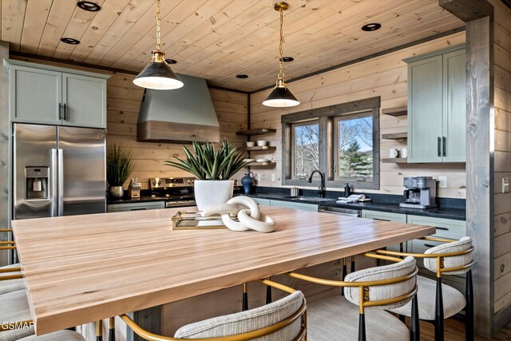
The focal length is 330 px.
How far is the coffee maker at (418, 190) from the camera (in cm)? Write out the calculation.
Opposite edges: (399, 204), (436, 204)
True size ≈ 33.7 cm
Size in the image = 436 − 399 = 37 px
Depth = focal length × true size ÷ size in the image = 330 × 33.7 ÷ 37 = 300.6 cm
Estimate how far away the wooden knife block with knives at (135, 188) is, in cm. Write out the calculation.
Opposite edges: (135, 178), (133, 199)
True size ≈ 25.5 cm
Size in the image = √((135 − 133)² + (199 − 178)²) = 21 px
Depth = focal length × true size ÷ size in the image = 330 × 25.5 ÷ 21 = 400.7 cm
